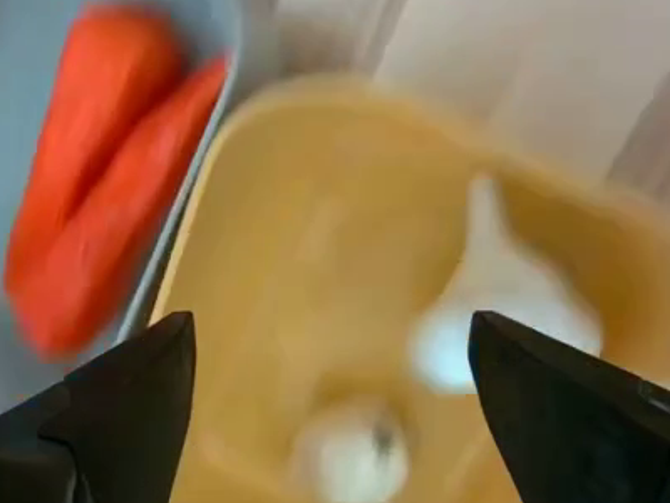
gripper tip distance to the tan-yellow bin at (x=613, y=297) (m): 0.124
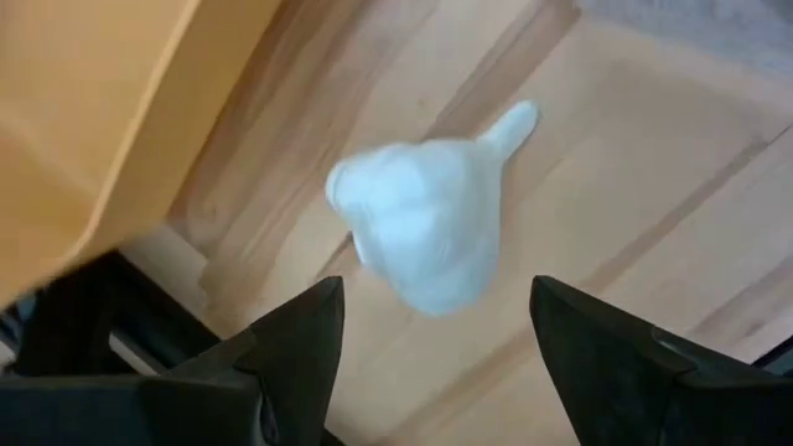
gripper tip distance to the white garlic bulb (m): 0.020
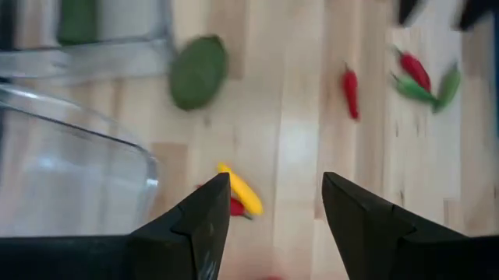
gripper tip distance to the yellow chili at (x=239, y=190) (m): 0.153
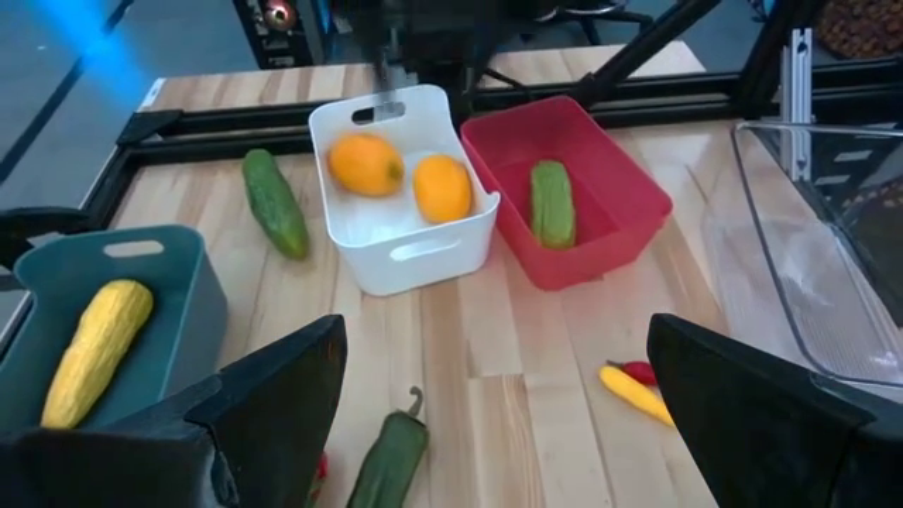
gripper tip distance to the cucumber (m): 0.385
